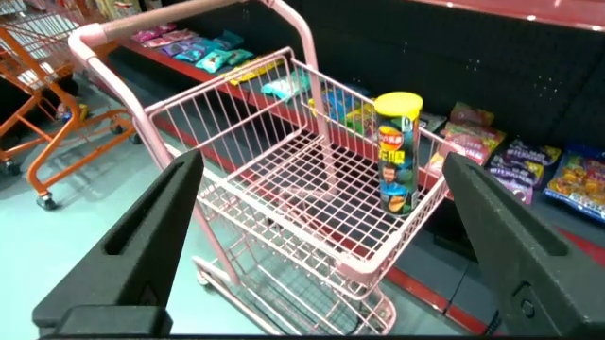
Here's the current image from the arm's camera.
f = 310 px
quick q: the canister at <399, 150> under 0.3 m from the cam?
Options: No | Yes
No
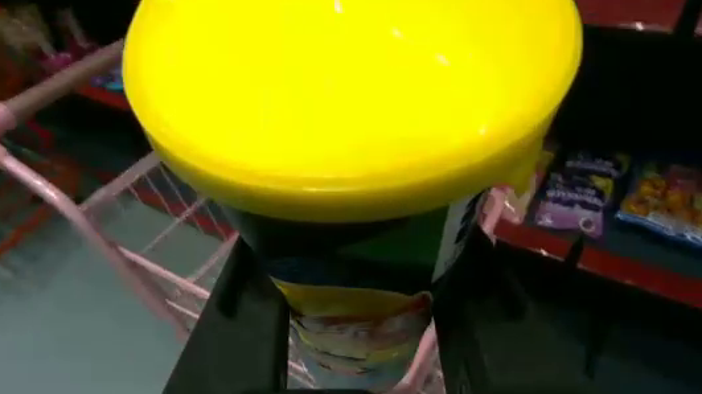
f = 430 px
quick q: point <612, 222> under 0.4 m from the cam?
Options: Yes | No
No
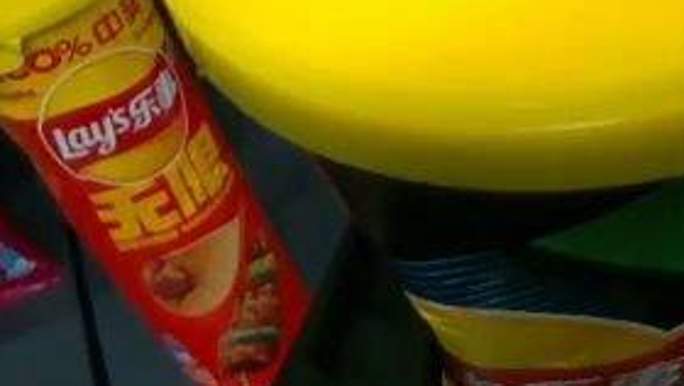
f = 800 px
quick q: point <467, 291> under 0.048 m from the cam?
Options: Yes | No
No
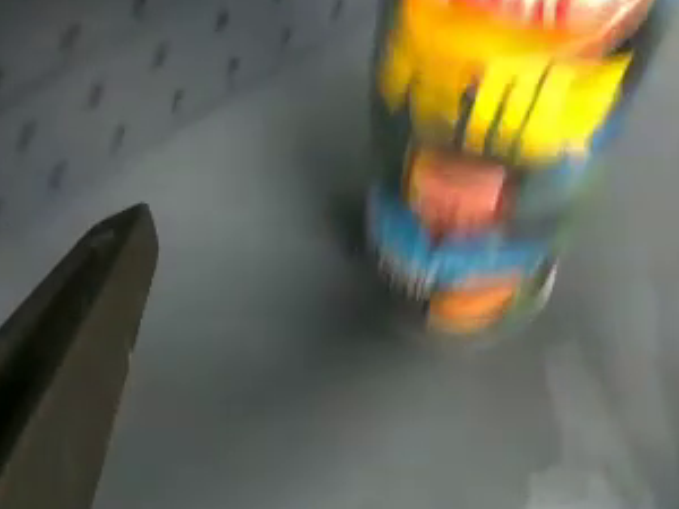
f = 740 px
quick q: point <404, 426> under 0.1 m from the cam?
Options: No | Yes
No
